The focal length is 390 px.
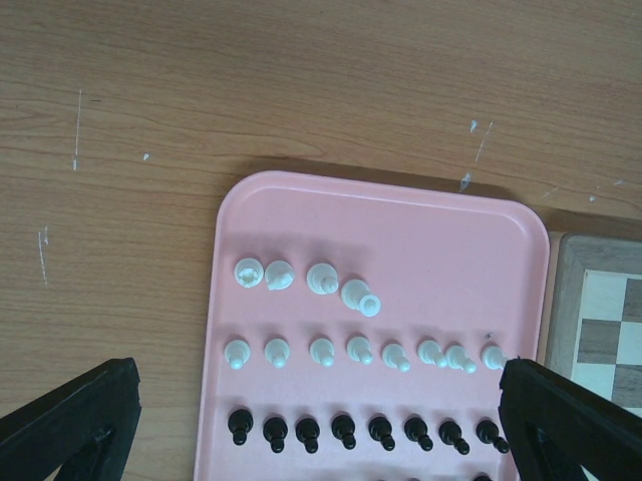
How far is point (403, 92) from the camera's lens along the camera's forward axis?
256 mm

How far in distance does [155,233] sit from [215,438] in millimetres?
133

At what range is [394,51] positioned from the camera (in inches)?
9.99

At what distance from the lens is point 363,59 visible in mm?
251

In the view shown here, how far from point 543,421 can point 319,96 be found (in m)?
0.218

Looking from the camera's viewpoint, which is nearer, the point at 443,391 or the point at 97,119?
the point at 97,119

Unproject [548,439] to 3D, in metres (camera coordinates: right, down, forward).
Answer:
(0.047, 0.040, 0.079)

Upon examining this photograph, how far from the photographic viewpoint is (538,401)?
3.08 inches

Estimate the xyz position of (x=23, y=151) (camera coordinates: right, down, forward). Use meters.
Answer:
(-0.169, -0.052, 0.223)

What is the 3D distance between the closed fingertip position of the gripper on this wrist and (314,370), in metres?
0.167

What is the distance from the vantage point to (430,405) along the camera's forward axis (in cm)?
26.9

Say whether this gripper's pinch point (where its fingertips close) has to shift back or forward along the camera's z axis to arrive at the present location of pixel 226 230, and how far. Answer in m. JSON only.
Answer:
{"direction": "forward", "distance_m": 0.144}

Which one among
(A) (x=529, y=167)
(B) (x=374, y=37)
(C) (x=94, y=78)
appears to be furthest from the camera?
(A) (x=529, y=167)

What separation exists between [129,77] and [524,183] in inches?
10.46

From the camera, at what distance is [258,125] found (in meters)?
0.243

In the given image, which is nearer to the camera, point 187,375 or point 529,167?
point 187,375

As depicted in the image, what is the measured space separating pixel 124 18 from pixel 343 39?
0.430 feet

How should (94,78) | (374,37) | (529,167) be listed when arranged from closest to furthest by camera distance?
(94,78) → (374,37) → (529,167)

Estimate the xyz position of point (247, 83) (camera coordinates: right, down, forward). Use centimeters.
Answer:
(-4.3, -9.8, 24.1)

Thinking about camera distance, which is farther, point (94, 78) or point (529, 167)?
point (529, 167)

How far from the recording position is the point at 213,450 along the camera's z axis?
0.808 ft

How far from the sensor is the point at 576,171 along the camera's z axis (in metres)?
0.279

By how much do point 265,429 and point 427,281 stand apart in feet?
0.468

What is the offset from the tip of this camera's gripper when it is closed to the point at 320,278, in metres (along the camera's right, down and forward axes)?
(0.001, -0.012, 0.150)

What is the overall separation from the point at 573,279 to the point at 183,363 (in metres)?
0.258

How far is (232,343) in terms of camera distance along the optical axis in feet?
0.792

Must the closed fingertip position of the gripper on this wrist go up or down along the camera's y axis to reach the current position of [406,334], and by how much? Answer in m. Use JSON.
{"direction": "down", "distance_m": 0.027}
